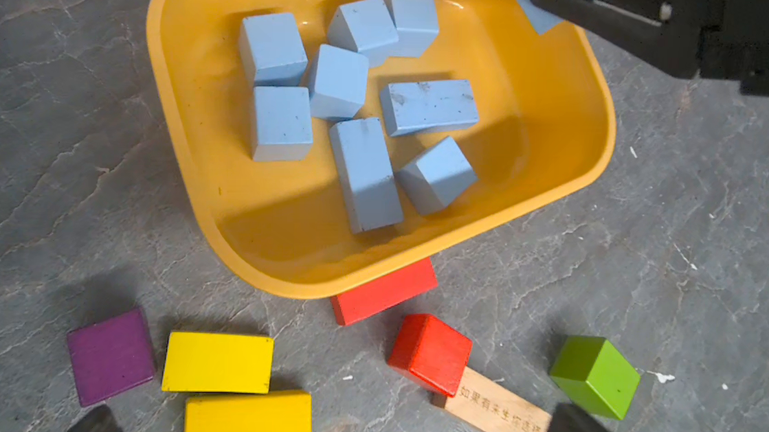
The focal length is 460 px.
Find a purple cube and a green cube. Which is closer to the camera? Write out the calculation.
Purple cube: at (111, 358), depth ≈ 19.3 cm
Green cube: at (594, 379), depth ≈ 26.0 cm
Compare the depths: 19.3 < 26.0
Answer: purple cube
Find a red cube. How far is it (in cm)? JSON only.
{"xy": [427, 351], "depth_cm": 23.5}
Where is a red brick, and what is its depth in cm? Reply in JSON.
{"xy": [382, 297], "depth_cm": 25.2}
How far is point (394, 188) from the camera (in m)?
0.268
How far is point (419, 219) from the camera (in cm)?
28.0
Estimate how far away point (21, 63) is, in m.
0.241
